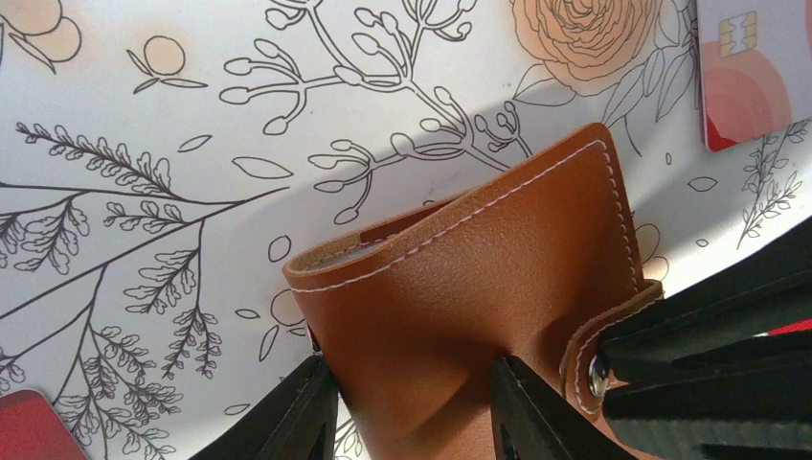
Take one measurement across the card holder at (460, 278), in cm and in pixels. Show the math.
Real size ≈ 7.5 cm
Edges: (342, 394), (639, 261)
Size in the image = √((639 - 342)² + (394 - 261)²) = 325 px
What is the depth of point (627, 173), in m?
0.11
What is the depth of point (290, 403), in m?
0.07
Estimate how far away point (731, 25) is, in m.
0.10
